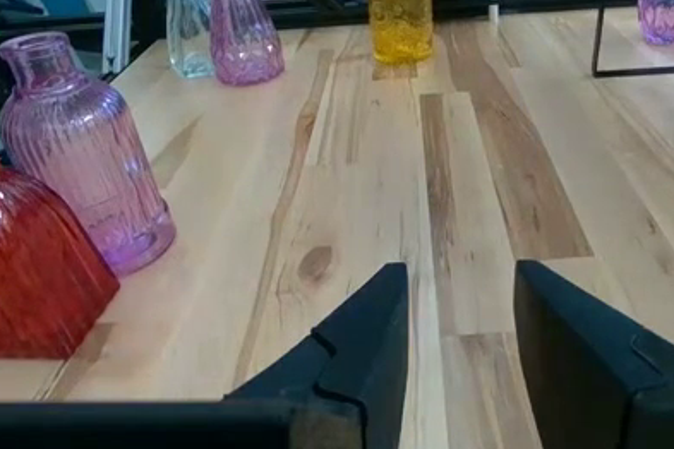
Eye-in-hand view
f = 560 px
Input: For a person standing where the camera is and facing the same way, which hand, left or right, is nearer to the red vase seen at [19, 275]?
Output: Left
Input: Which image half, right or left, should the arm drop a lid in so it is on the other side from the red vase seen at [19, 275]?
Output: Right
